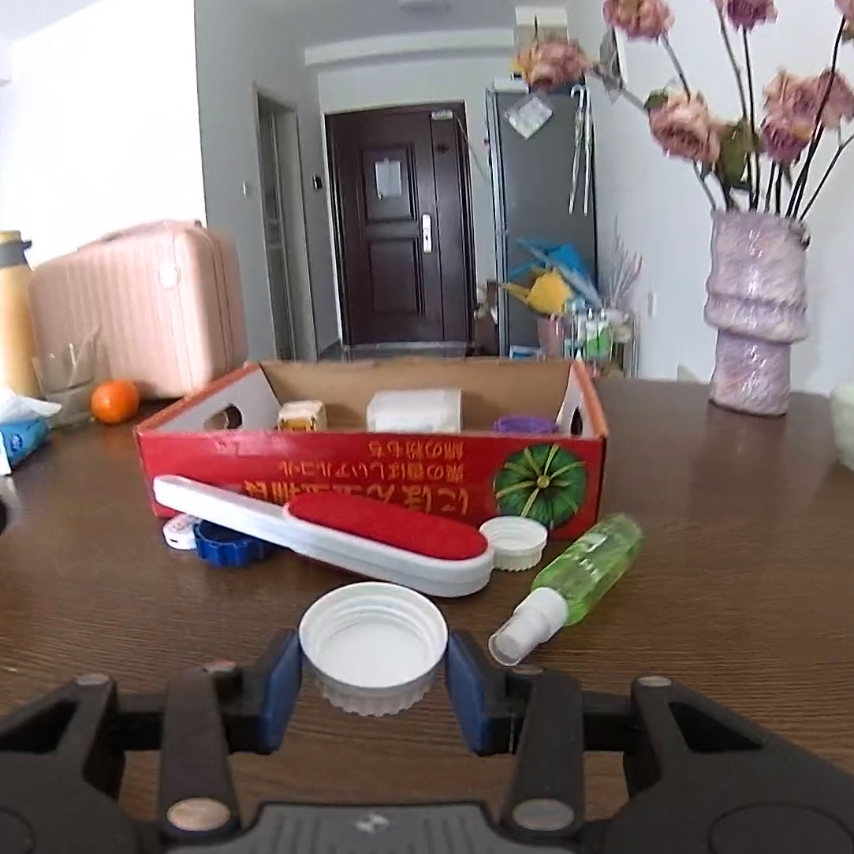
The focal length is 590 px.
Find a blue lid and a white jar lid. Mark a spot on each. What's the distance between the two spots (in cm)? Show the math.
Blue lid: pixel (221, 546), depth: about 35.1 cm
White jar lid: pixel (519, 542), depth: about 33.5 cm
Gap in the image plane: about 17.8 cm
Depth gap = 35.1 - 33.5 = 1.6 cm
Total distance = sqrt(gap in the image plane^2 + depth gap^2) = sqrt(17.8^2 + 1.6^2) = 17.9 cm
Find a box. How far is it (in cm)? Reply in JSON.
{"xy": [221, 435], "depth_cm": 38.8}
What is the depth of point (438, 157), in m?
4.14
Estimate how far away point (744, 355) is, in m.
0.56
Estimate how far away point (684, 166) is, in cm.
125.8
